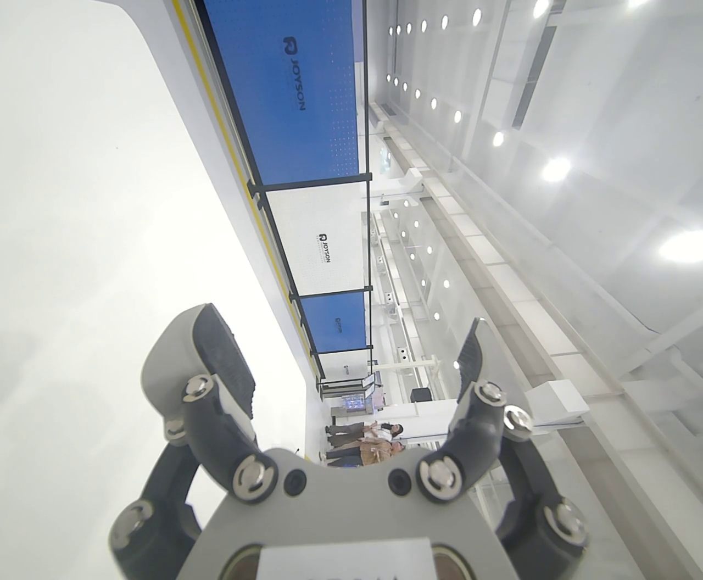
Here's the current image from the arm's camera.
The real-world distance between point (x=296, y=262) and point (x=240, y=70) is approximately 5.3 feet.
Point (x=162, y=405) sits 0.3 feet from the camera.
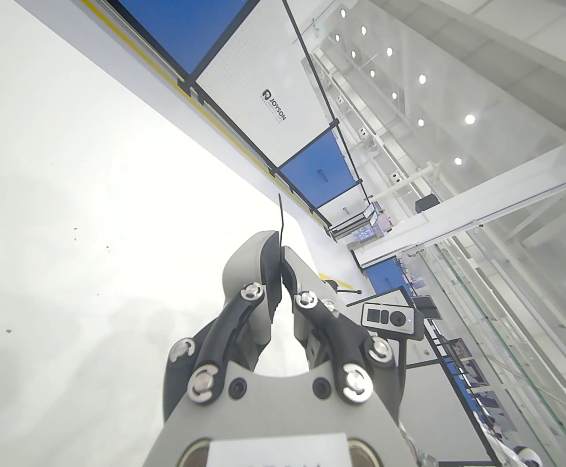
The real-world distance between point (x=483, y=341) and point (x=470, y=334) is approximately 0.9 feet.
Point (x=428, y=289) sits 13.3 feet from the camera.
